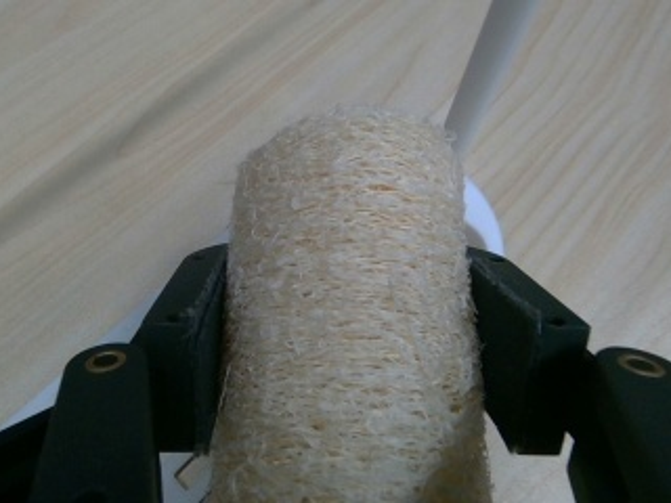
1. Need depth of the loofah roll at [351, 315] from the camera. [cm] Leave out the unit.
6.1
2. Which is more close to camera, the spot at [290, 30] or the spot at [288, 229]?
spot at [288, 229]
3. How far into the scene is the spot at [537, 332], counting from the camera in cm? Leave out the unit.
6.9
